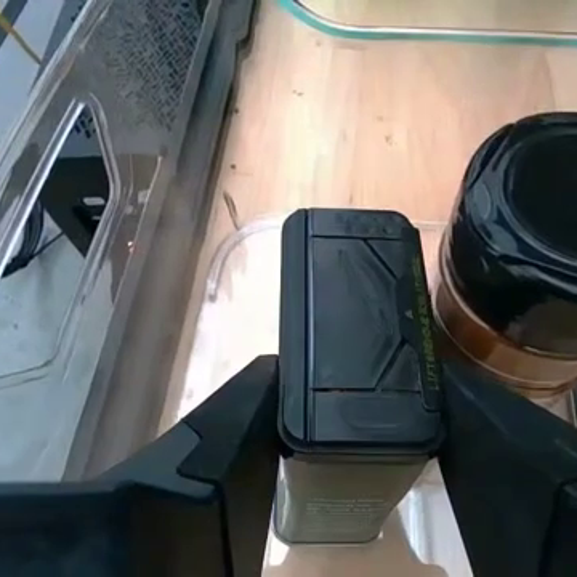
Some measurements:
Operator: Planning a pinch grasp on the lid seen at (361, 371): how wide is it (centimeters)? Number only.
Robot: 2.8
